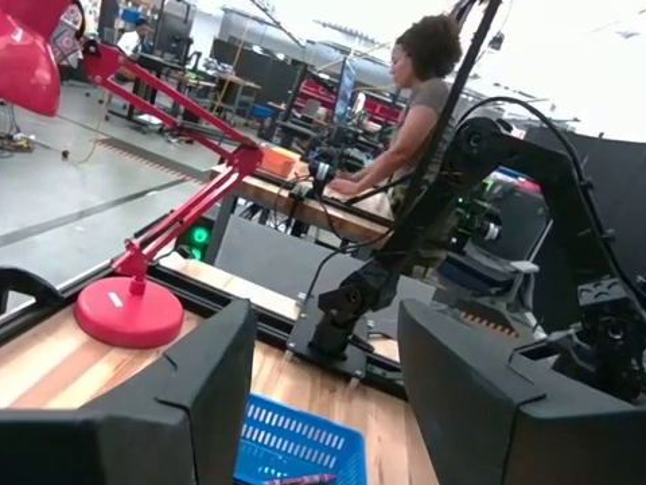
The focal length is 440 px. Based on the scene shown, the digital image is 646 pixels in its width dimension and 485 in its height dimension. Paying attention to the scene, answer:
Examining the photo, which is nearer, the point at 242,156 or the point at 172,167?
the point at 242,156

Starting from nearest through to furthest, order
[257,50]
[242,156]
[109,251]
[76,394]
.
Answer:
[76,394]
[242,156]
[109,251]
[257,50]

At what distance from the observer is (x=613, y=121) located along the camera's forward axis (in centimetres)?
436.1

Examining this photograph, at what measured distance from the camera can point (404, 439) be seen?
0.591m

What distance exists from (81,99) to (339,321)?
669.8 centimetres

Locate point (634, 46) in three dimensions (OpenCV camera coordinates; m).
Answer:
(2.856, -1.803, 4.222)

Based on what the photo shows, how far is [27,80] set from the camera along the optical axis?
1.213 feet

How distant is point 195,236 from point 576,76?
4339 millimetres

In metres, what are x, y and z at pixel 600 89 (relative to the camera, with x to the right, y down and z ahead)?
(2.704, -1.493, 4.453)

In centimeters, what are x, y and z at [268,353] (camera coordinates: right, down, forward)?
(-8.4, 16.9, 66.0)

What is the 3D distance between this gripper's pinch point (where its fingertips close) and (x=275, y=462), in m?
0.424

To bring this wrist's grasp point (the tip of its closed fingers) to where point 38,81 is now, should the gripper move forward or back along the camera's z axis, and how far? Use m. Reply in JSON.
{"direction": "forward", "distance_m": 0.270}

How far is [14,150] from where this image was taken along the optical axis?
3.639 m

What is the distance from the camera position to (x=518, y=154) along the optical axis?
52.5 cm

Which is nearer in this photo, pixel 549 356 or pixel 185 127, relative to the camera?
pixel 185 127

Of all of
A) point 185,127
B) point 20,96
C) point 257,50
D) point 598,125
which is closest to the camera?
point 20,96

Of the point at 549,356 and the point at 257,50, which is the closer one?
the point at 549,356

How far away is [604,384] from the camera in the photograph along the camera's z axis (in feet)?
1.654

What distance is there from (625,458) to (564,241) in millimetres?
531

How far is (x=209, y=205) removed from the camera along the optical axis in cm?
61.7

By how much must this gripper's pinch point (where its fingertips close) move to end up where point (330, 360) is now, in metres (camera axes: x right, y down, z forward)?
(0.009, 0.161, 0.560)

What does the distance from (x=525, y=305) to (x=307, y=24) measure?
393.1cm

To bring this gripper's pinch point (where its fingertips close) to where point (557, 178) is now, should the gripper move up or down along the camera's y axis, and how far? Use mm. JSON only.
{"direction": "up", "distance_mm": 92}

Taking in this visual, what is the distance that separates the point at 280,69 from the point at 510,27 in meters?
2.571

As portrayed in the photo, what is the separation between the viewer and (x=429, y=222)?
0.600m

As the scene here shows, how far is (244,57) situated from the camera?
5.242 m

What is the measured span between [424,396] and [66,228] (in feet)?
10.258
